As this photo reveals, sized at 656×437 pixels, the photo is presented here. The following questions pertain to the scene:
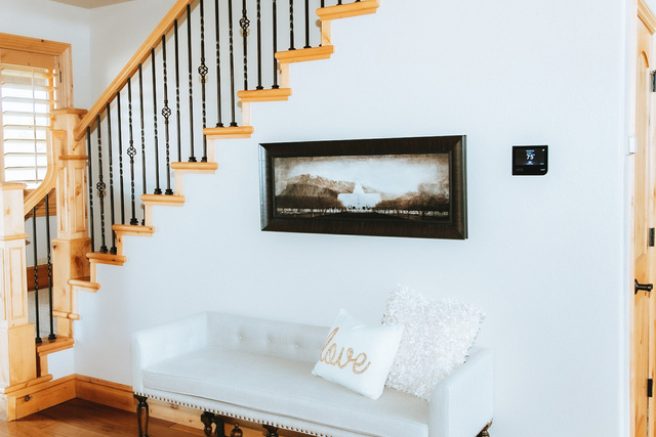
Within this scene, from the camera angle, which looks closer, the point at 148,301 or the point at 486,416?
the point at 486,416

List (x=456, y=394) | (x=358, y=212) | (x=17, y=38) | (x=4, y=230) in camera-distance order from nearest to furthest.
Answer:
(x=456, y=394)
(x=358, y=212)
(x=4, y=230)
(x=17, y=38)

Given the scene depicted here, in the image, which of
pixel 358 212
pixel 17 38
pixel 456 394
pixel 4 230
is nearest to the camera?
pixel 456 394

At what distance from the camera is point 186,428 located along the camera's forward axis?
3.90 meters

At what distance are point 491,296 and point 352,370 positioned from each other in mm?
706

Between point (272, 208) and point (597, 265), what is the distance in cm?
158

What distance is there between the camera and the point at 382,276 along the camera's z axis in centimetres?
326

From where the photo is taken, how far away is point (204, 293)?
12.6 feet

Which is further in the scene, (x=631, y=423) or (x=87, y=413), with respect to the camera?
(x=87, y=413)

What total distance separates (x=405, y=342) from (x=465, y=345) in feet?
0.86

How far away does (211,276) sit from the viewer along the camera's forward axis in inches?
150

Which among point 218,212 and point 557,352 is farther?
point 218,212

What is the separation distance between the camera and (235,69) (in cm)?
469

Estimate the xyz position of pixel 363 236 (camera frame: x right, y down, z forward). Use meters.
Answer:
(0.17, 0.09, 3.29)

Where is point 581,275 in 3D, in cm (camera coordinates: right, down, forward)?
(104, 24, 280)

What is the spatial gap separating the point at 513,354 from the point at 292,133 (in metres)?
1.52

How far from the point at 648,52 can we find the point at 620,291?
137cm

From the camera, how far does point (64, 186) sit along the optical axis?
420 cm

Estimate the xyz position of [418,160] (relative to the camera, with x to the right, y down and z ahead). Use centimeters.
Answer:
(41, -27, 304)

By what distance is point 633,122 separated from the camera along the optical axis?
2.88 m

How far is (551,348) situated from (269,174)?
63.1 inches

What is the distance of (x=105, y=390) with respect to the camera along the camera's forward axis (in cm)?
427

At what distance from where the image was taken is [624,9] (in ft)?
8.79
